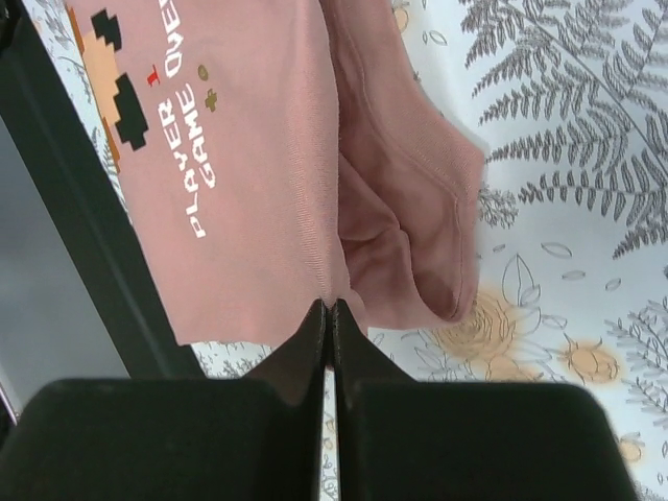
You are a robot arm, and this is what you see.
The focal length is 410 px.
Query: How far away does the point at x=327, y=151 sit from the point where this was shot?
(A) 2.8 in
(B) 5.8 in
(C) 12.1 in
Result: B
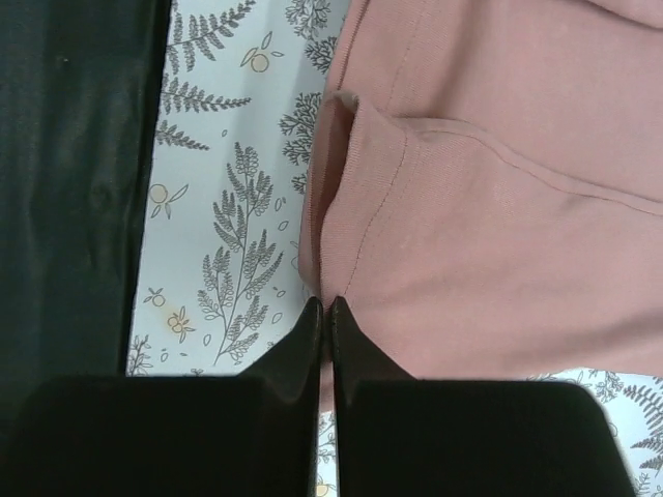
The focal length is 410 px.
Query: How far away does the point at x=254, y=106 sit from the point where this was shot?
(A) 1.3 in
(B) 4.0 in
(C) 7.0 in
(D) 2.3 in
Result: C
